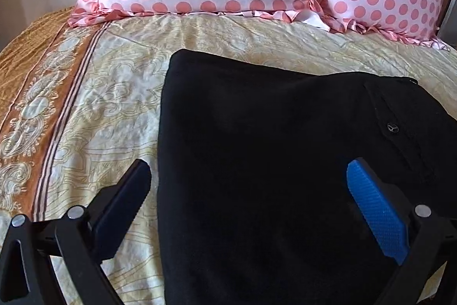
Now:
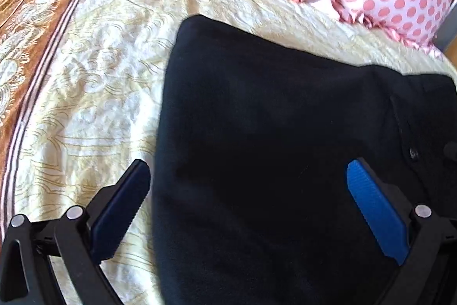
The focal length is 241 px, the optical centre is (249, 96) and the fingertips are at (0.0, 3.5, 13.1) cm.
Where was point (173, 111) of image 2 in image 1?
[168, 122]
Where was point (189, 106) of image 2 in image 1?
[182, 118]
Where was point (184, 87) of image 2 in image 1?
[176, 104]
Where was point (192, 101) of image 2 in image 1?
[184, 114]
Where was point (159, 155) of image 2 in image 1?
[160, 157]
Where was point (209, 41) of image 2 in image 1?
[193, 67]
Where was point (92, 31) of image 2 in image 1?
[108, 70]
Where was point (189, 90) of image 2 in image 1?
[181, 106]
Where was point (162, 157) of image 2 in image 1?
[162, 158]
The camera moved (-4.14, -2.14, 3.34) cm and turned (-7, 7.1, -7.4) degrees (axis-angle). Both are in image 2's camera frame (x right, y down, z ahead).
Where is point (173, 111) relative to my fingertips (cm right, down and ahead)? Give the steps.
In image 1: (168, 122)
Lens distortion: small
With the camera's turn undone = (168, 122) rotated by (7, -7.1, 7.4) degrees = (133, 80)
Disparity in x = 133 - 173 = -40 px
Pixels from centre = 133 - 249 = -116 px
Depth = (focal length * move right - pixels from centre * move ahead) / disparity = (241 * (-4.14) - (-116) * 3.34) / (-40) = (-997.74 - (-387.44)) / (-40) = -610.3 / (-40) = 15.3 cm
Right of the camera: about -5.0 cm
Down from the camera: about 1.0 cm
From the fingertips = (right, down, depth) - fingertips = (-5.0, 1.0, 15.3) - (0.0, 3.5, 13.1) = (-5.0, -2.5, 2.2) cm
Between the fingers? no
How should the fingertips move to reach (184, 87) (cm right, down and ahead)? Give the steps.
In image 1: (176, 104)
Lens distortion: small
With the camera's turn undone = (176, 104) rotated by (7, -7.1, 7.4) degrees = (143, 62)
Disparity in x = 143 - 184 = -41 px
Pixels from centre = 143 - 249 = -106 px
Depth = (focal length * move right - pixels from centre * move ahead) / disparity = (241 * (-4.14) - (-106) * 3.34) / (-41) = (-997.74 - (-354.04)) / (-41) = -643.7 / (-41) = 15.7 cm
Right of the camera: about -4.4 cm
Down from the camera: about -0.6 cm
From the fingertips = (right, down, depth) - fingertips = (-4.4, -0.6, 15.7) - (0.0, 3.5, 13.1) = (-4.4, -4.1, 2.6) cm
Between the fingers? no
